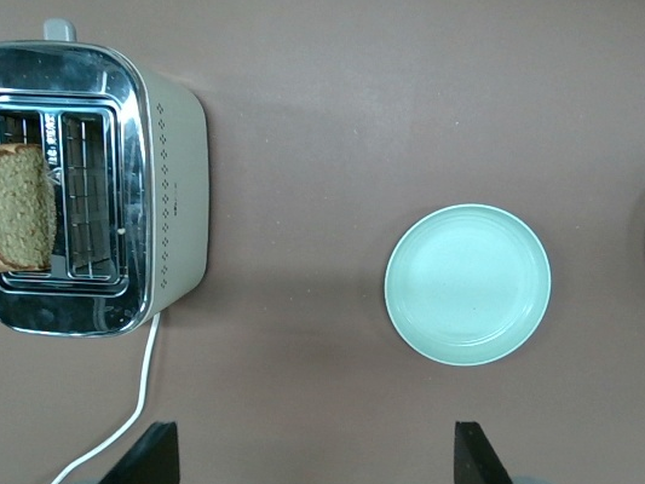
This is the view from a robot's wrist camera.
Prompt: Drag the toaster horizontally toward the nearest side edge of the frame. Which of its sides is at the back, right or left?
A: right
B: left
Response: A

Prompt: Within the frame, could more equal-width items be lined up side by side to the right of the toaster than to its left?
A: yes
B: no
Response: A

